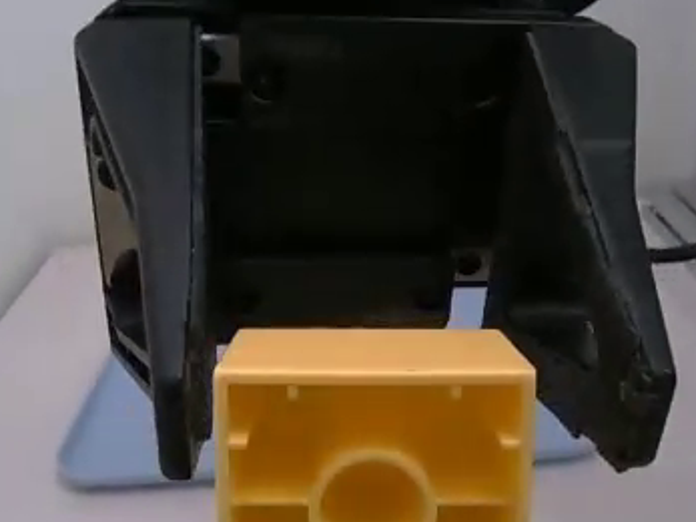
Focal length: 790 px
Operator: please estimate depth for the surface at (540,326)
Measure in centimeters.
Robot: 13.5 centimetres
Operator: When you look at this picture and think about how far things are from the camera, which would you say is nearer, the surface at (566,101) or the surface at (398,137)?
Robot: the surface at (566,101)
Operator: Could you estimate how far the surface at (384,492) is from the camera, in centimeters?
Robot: 7.7 centimetres
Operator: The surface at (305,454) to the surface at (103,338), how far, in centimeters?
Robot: 68.4 centimetres
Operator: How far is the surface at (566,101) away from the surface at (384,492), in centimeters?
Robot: 7.5 centimetres
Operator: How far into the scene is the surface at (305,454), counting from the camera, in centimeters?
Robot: 7.6 centimetres
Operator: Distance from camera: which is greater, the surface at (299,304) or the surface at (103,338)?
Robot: the surface at (103,338)
